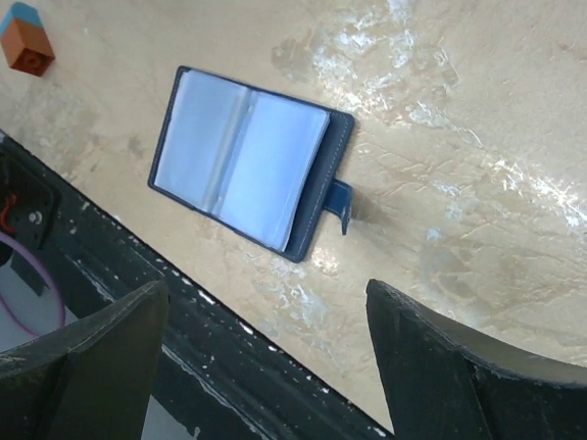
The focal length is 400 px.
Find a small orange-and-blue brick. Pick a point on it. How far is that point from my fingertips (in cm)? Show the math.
Where the fingertips would meet: at (264, 290), depth ≈ 14.9 cm
Small orange-and-blue brick: at (22, 37), depth ≈ 38.6 cm
Forward = object depth - fingertip depth = 38.6 - 14.9 = 23.7 cm
Right of the fingertips ≈ -23.7 cm
Down from the fingertips ≈ -21.7 cm
Straight-line distance = sqrt(forward^2 + right^2 + down^2) = sqrt(23.7^2 + (-23.7)^2 + (-21.7)^2) = 39.9 cm
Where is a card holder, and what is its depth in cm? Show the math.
Position in the image: (250, 154)
Edges: (237, 232), (278, 94)
Size in pixels = sqrt((278 - 237)^2 + (232 - 94)^2) = 144 px
Real size ≈ 9.9 cm
Distance = focal length * real size / size in pixels = 400 * 9.9 / 144 = 27.5 cm
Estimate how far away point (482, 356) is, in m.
0.078
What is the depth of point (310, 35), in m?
0.267
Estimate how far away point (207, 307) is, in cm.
32.1
